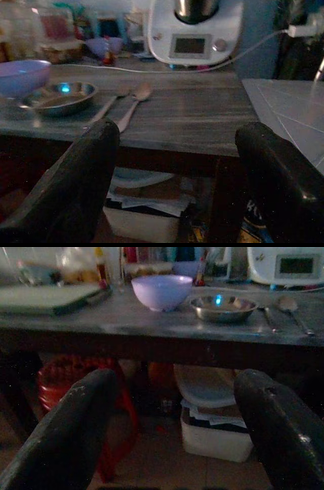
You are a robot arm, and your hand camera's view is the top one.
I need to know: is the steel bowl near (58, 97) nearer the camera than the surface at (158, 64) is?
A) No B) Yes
B)
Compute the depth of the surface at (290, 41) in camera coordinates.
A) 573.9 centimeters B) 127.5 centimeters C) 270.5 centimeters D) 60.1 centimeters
D)
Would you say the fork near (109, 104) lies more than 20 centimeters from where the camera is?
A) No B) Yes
B)
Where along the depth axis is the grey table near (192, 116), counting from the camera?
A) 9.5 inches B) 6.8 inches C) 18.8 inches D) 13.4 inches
D)
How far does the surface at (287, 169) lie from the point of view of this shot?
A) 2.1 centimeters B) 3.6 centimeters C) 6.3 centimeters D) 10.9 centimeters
C)
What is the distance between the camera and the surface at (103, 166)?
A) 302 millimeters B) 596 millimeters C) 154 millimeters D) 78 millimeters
D)
